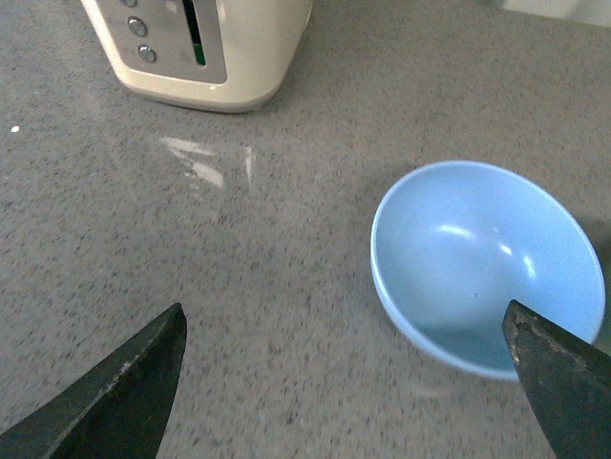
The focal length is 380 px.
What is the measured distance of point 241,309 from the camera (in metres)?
0.248

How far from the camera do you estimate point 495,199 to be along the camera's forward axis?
254mm

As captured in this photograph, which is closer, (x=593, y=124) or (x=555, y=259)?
(x=555, y=259)

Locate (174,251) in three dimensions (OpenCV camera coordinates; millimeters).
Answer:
(-92, 12, 267)

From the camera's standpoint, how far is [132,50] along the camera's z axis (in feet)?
0.897

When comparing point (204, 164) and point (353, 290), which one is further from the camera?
point (204, 164)

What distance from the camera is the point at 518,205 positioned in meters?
0.247

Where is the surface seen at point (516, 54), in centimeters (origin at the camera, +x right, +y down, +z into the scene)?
(22.9, -19.6, 40.8)

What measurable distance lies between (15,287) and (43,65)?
233mm

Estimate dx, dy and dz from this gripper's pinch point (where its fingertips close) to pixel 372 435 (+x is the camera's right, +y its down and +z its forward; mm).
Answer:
(29, 92, 113)

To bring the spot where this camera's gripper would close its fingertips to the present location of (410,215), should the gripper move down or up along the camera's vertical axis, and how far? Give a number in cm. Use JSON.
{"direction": "up", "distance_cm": 3.4}

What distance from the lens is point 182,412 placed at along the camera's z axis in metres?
0.216

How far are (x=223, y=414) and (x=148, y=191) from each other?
0.172 meters

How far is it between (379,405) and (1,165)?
33.2 centimetres

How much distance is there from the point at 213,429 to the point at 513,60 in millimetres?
444

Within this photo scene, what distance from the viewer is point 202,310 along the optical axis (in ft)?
0.810

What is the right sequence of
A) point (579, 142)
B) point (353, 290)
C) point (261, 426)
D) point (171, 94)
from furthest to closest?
point (579, 142), point (171, 94), point (353, 290), point (261, 426)

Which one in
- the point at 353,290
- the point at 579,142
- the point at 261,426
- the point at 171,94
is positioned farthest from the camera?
the point at 579,142

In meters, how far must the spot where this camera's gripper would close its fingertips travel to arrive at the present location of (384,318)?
0.158

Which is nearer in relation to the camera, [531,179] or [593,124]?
[531,179]

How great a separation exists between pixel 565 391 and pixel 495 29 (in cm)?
47.0

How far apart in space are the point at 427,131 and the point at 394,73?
8.2cm

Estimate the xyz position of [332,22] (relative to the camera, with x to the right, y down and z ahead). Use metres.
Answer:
(0.030, -0.234, 0.418)

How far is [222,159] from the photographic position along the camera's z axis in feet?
1.021

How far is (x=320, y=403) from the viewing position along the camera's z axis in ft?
0.729

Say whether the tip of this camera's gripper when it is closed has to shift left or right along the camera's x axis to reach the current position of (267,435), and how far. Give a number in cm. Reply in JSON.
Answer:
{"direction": "left", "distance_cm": 3.0}

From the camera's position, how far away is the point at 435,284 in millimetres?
256
